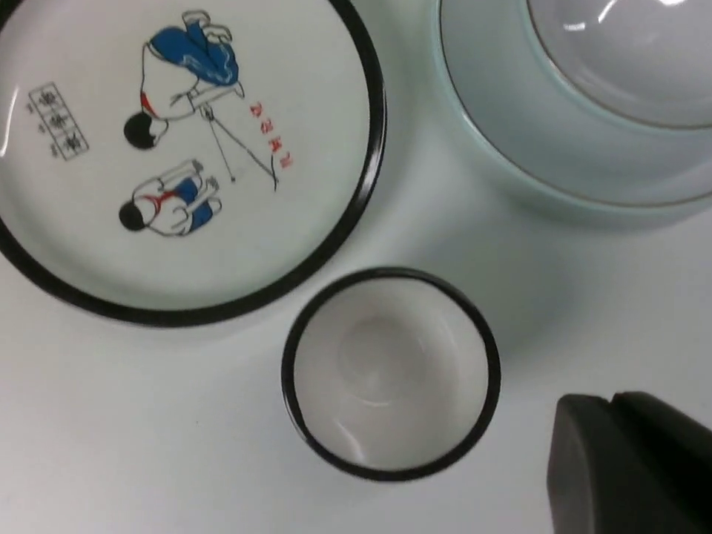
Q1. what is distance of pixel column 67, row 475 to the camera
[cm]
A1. 30.0 cm

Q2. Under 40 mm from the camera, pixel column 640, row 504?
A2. No

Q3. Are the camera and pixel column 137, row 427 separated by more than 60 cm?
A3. No

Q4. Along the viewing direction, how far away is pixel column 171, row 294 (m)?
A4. 0.298 m

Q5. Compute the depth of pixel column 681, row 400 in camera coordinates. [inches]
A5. 12.3 in

